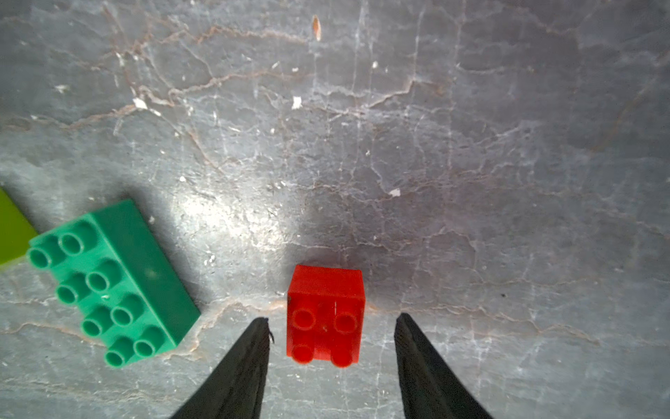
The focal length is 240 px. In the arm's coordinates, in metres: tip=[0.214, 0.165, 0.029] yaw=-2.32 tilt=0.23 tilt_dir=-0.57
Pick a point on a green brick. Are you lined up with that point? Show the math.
Green brick: pixel (101, 254)
Spot straight below the gripper: (331, 336)
Offset right in the image ≈ -0.092 m
Offset up in the image ≈ 0.031 m
Image right, in the arm's axes = (cos(yaw), sin(yaw)) = (cos(-2.32), sin(-2.32)) = (-0.681, -0.732)
Image up, in the arm's axes = (-sin(yaw), cos(yaw)) = (0.732, -0.681)
Move = offset right * image right + offset up * image up = -0.092 * (-0.681, -0.732) + 0.031 * (0.732, -0.681) = (0.085, 0.046) m
New position = tip + move = (0.214, 0.165) + (0.085, 0.046) = (0.299, 0.211) m
Length of the move = sqrt(0.085^2 + 0.046^2) = 0.097 m
Lined up (within 0.02 m)? 0.097 >= 0.02, so no
